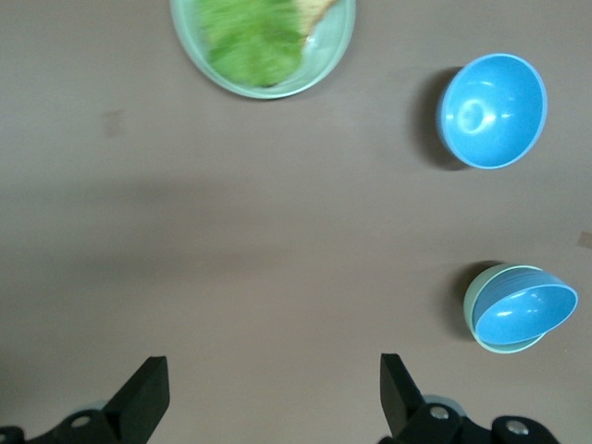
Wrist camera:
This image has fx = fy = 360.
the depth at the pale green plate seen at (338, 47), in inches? Approximately 16.8in.
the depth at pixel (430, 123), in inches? Approximately 18.8in.
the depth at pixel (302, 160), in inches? Approximately 18.4in.
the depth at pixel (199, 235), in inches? Approximately 18.6in.
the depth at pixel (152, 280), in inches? Approximately 18.9in.
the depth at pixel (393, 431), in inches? Approximately 5.0in.
